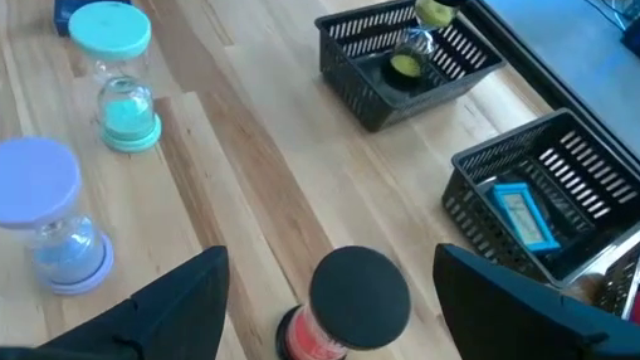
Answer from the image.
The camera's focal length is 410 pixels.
1. Depth estimate for the teal timer at (116, 76), please. Roughly is fine.
From the lens, the teal timer at (116, 76) is about 25 cm away.
2. Checking: how far is the surface at (146, 223) from my camera right now? Roughly is fine.
The photo places the surface at (146, 223) at a depth of 27 cm.
3. Who's closer to the camera, the lavender timer at (30, 213) or the surface at (628, 103)?
Of the lavender timer at (30, 213) and the surface at (628, 103), nearest the camera position is the lavender timer at (30, 213).
4. Which sits in front relative to the camera, the surface at (547, 101) or the surface at (238, 350)?
Checking the surface at (547, 101) against the surface at (238, 350), the one with less depth is the surface at (238, 350).
